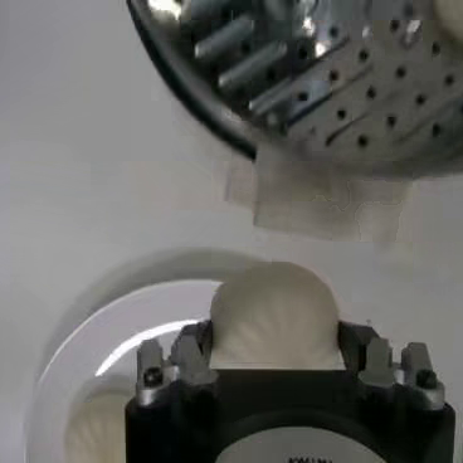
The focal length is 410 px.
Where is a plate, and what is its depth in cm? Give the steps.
Pixel: (91, 366)
Edge pixels: (25, 441), (183, 281)
Span in pixels = √((183 − 25)² + (441 − 281)²) = 225 px
Physical span ≈ 21.0 cm
Distance from the camera = focal length × physical span ÷ span in pixels = 410 × 21.0 ÷ 225 = 38.3 cm
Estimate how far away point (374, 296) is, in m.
0.440
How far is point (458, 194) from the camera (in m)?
0.444
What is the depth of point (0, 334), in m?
0.396
